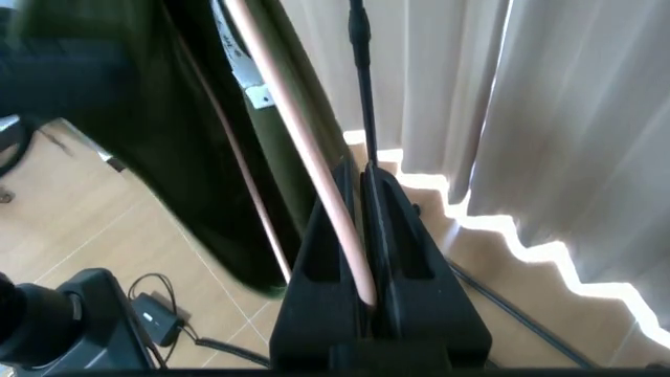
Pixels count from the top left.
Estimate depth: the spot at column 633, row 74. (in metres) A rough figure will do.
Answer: It's roughly 0.52m from the lens.
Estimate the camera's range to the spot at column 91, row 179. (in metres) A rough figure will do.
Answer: Maybe 1.75m.
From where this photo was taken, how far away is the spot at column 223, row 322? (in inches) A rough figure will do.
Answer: I'd estimate 46in.
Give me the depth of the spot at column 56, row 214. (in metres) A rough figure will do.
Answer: Looks like 1.68m.
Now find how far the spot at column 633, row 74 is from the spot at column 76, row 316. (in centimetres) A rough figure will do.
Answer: It's about 85cm.
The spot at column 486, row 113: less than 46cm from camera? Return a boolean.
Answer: False
